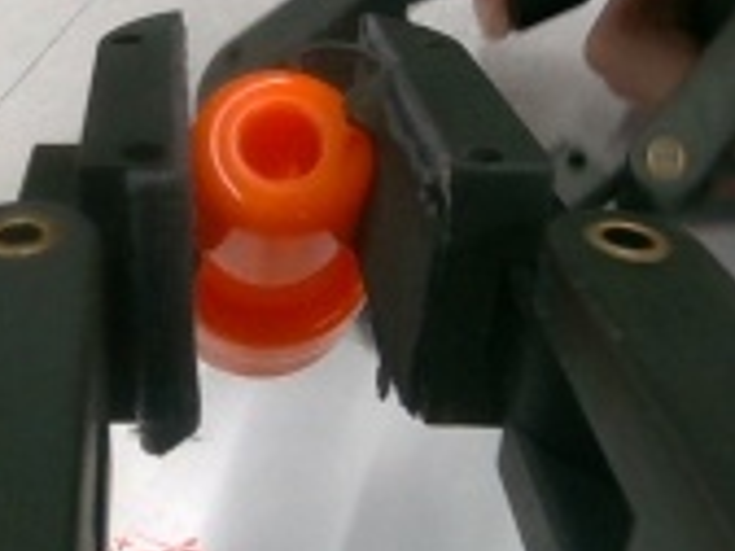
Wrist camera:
What's the range from the camera to the spot at x=282, y=207 in millimeters? No need to be exact. Just the number. -> 98
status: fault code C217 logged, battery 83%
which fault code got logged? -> The logged fault code is C217.
depth from camera for the spot at pixel x=505, y=526
[millimeters] No need to be exact. Just the number. -> 181
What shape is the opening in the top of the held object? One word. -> Round
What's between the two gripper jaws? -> A shiny orange object with a hole in its top is between the jaws.
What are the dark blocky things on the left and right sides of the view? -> They're the jaws of a gripper.
How far is the spot at pixel x=413, y=378 from me, looking through this camera in millimeters? No need to be exact. Just the number. -> 89
